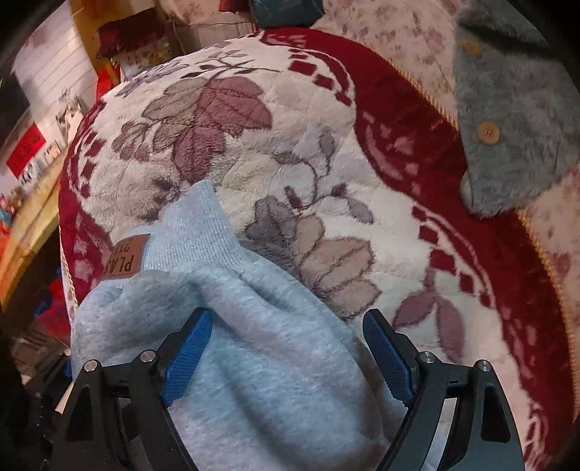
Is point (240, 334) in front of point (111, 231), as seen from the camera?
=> Yep.
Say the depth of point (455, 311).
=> 5.3 inches.
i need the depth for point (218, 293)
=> 4.1 inches.
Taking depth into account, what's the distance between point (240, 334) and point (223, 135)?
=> 7.1 inches.
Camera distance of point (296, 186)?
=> 8.4 inches.
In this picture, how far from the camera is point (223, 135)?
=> 7.5 inches.
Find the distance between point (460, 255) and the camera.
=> 6.5 inches.
